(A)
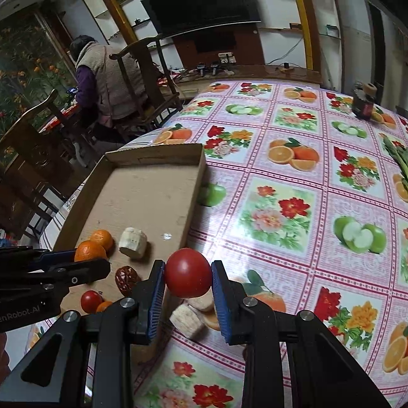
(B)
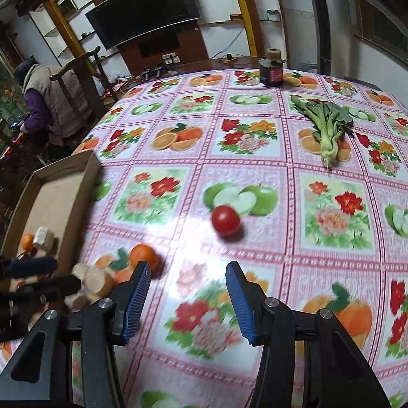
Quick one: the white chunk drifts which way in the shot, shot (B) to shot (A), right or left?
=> Right
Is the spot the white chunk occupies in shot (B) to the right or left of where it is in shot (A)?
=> Left
